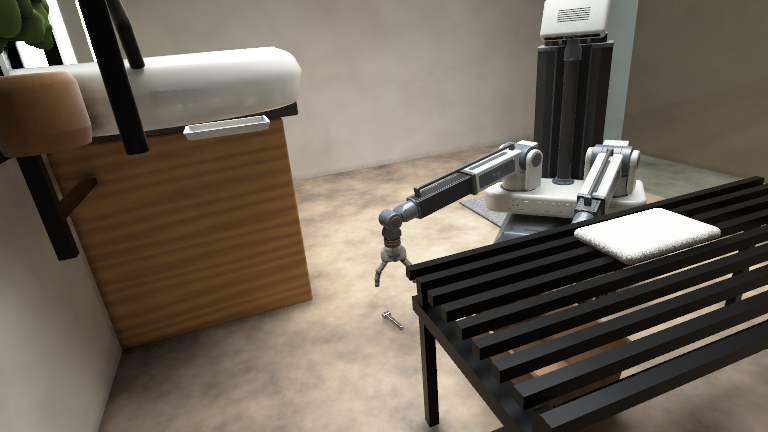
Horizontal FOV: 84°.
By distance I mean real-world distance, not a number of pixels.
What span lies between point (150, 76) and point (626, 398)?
3.985ft

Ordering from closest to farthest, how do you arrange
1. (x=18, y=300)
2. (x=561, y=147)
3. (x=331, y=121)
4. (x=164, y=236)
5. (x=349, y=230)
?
(x=18, y=300) < (x=164, y=236) < (x=561, y=147) < (x=349, y=230) < (x=331, y=121)

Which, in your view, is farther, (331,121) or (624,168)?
(331,121)

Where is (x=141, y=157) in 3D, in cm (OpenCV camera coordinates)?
(-81.2, -19.6, 144.5)

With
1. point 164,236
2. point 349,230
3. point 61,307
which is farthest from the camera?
point 349,230

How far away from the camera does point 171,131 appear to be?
145.1 centimetres

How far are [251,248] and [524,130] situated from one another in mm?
3257

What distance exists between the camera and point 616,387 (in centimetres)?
66.1

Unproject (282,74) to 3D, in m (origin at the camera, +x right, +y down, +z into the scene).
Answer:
(-0.303, -0.423, 1.288)

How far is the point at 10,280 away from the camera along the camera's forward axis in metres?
1.013

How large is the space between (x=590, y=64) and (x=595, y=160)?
1.270 ft

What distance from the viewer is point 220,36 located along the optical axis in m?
3.022

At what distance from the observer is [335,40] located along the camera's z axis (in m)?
3.296

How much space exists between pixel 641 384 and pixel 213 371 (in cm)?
131.7

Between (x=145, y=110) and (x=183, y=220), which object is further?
(x=183, y=220)

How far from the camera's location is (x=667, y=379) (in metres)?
0.668

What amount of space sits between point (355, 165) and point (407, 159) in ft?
1.583

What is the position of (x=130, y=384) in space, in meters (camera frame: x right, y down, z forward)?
(-0.861, 0.572, 1.466)

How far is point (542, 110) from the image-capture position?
180.5 cm

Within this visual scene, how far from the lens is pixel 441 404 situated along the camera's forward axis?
1.276 meters

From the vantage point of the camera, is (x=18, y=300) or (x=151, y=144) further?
(x=151, y=144)

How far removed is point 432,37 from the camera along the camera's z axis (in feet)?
11.651

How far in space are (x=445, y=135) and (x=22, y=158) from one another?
3.252 meters
